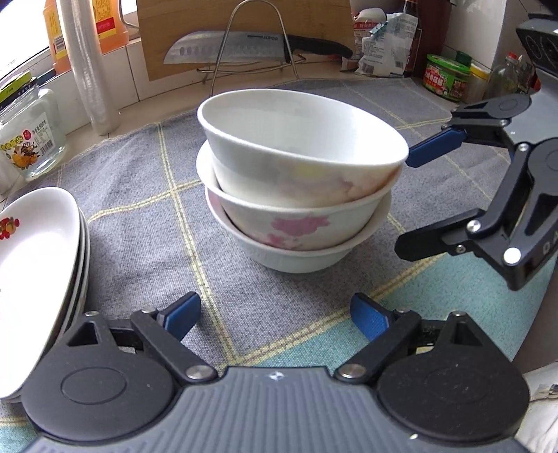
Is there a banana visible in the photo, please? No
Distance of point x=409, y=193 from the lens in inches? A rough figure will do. approximately 9 inches
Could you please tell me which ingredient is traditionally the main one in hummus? Chickpeas
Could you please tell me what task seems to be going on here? Stacking bowls
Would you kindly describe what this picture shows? A black robotic gripper is in front of a stack of white bowls on a grey and teal checked cloth, with white plates to the left and a knife, a cutting board and various kitchen items behind.
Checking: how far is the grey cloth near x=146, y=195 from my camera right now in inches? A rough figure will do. approximately 9 inches
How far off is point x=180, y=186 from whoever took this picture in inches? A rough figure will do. approximately 9 inches
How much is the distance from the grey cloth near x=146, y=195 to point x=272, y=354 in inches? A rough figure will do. approximately 7 inches
